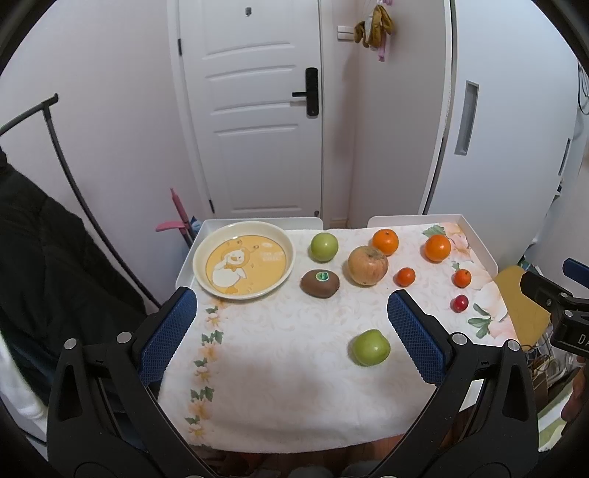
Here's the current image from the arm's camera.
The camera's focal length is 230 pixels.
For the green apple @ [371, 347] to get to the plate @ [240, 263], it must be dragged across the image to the left.
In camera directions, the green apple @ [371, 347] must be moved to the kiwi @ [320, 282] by 59 millimetres to the left, 67 millimetres up and 105 millimetres forward.
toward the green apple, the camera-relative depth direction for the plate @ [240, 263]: closer
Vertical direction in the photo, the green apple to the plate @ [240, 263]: up.
